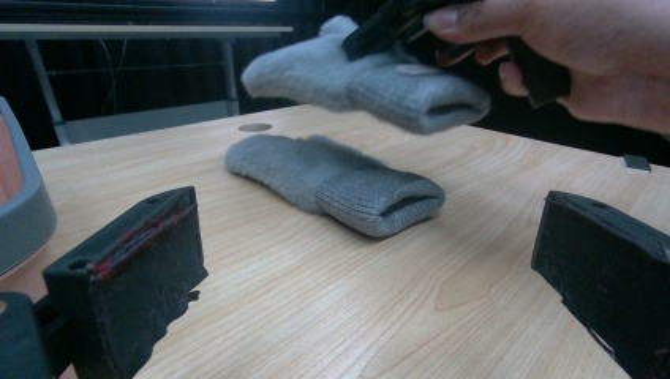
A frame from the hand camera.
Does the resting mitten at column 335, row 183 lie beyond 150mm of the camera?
Yes.
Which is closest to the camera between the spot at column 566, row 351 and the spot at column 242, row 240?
It's the spot at column 566, row 351.
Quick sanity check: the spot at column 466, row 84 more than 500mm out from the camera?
No.
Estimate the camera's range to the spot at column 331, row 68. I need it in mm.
The spot at column 331, row 68 sits about 257mm away.
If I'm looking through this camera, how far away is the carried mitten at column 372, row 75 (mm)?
The carried mitten at column 372, row 75 sits about 237mm away.
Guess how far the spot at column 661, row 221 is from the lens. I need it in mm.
Estimated at 266mm.
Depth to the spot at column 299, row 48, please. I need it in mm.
Approximately 279mm.
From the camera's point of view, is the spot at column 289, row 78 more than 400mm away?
No.
